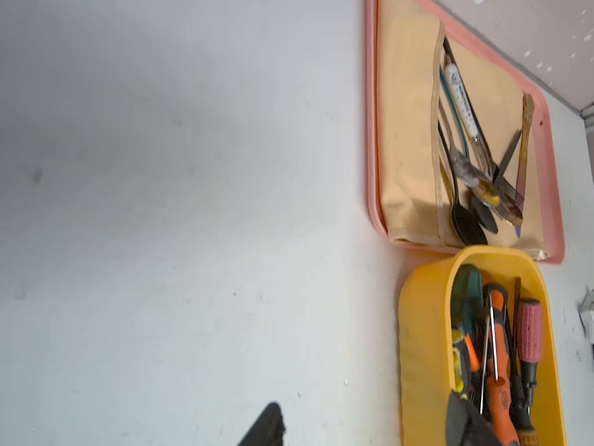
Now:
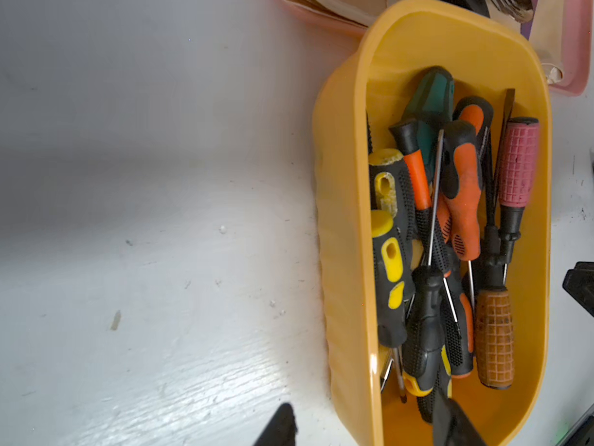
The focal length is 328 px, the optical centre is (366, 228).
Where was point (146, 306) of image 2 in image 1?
[303, 442]
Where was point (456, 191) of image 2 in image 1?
[492, 356]
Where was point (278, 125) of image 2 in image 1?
[378, 309]
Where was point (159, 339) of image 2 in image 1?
out of view
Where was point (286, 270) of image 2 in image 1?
[379, 413]
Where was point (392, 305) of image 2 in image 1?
hidden
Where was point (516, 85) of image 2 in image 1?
[521, 276]
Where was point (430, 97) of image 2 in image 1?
[469, 287]
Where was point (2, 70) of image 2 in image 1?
[259, 294]
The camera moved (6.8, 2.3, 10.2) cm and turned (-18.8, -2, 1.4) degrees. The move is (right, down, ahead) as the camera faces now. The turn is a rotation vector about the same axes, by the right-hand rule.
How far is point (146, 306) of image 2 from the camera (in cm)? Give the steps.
Same point in image 1: (303, 442)
Lens distortion: small, but non-square pixels can throw off triangulation
Estimated depth: about 14.7 cm
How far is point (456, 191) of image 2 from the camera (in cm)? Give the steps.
Same point in image 1: (492, 356)
Lens distortion: small, but non-square pixels can throw off triangulation
Estimated depth: about 19.3 cm
